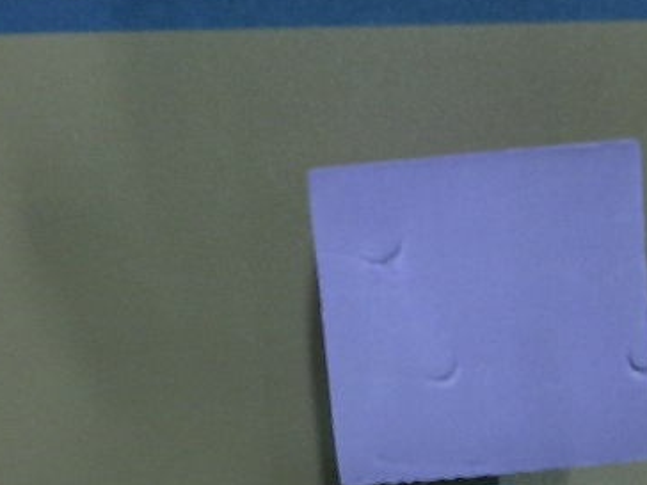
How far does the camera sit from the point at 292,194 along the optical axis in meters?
0.210

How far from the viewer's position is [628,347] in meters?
0.151

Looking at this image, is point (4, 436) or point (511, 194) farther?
point (4, 436)

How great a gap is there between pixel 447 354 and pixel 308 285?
2.62 inches

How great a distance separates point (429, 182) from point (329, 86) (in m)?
0.067

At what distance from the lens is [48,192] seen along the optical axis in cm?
21.2

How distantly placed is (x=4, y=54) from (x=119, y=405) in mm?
94

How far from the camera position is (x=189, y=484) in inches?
8.56

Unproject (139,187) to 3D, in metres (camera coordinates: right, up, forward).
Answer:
(-0.047, 0.014, 0.211)

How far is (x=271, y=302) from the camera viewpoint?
21.3cm

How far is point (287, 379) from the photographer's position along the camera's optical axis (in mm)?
214

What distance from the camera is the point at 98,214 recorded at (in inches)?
8.36

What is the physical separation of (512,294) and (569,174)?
2.4cm

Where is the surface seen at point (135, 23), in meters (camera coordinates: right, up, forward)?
(-0.047, 0.055, 0.208)

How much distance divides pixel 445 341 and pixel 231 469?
3.56 inches

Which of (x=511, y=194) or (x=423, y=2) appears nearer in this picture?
(x=511, y=194)

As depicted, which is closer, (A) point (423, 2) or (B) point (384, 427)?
(B) point (384, 427)

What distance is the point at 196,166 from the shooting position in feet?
0.691

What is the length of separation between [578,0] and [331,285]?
106mm

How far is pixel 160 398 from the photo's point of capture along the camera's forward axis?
21.6cm

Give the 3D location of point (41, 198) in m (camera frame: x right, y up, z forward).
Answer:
(-0.072, 0.011, 0.212)
